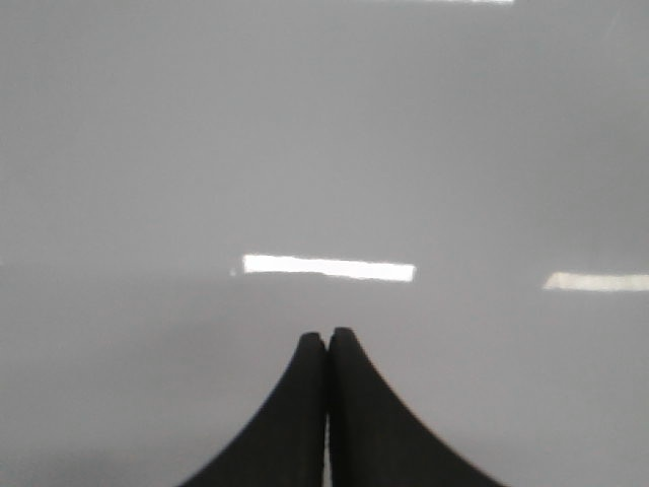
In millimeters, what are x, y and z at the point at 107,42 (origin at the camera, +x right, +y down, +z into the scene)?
(-87, -75, 198)

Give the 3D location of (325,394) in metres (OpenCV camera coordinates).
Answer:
(-0.001, 0.029, 0.090)

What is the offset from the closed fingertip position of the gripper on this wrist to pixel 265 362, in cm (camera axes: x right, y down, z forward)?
(-2.5, 1.8, 7.4)

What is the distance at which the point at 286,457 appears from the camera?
2.69 inches

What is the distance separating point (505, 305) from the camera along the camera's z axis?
0.655ft

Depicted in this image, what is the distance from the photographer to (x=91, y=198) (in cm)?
19.2

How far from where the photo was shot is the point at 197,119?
0.649 ft

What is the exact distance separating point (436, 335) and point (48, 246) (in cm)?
15.3

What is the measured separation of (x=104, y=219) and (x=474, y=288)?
0.481 feet

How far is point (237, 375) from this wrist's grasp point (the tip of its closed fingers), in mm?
84

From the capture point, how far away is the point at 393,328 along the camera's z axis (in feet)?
0.642

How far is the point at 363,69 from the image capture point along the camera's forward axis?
0.671ft

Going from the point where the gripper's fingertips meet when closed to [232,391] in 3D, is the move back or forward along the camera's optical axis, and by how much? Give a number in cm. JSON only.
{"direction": "forward", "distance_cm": 7.2}

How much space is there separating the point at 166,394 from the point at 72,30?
146mm

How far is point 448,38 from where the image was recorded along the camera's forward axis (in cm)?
20.8

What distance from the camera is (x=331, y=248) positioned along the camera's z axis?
197mm

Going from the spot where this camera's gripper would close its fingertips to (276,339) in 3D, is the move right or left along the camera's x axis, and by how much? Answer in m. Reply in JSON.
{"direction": "left", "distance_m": 0.021}

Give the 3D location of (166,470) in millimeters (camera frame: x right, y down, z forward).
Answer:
(-59, 87, 184)

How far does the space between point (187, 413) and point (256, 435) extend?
0.127m

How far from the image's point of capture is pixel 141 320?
0.189m

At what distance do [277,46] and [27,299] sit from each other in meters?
0.137

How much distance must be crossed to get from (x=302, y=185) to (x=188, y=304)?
64mm
